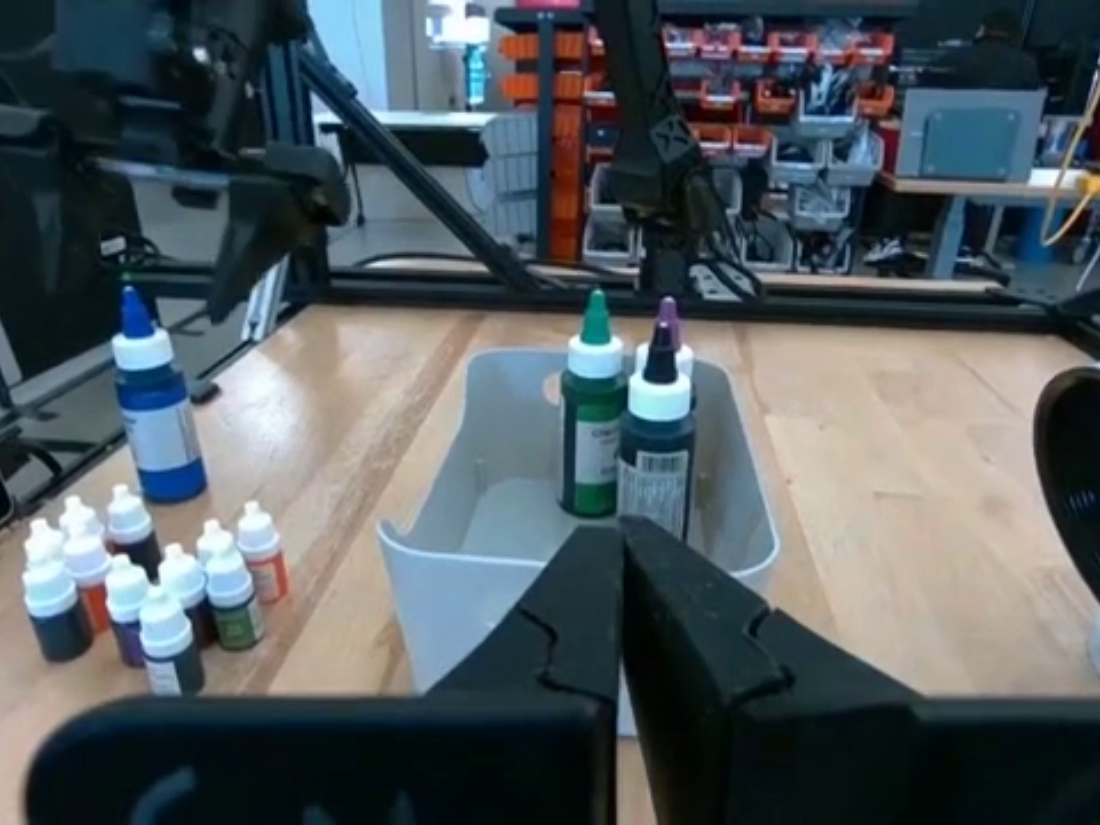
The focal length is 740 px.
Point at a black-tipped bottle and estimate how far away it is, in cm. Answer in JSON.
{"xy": [656, 454], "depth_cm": 32.9}
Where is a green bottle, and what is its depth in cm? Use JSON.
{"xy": [594, 381], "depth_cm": 36.7}
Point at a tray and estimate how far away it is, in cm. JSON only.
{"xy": [466, 560], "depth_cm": 23.5}
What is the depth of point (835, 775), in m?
0.043
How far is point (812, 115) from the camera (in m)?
2.036
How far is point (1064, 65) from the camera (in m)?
3.439
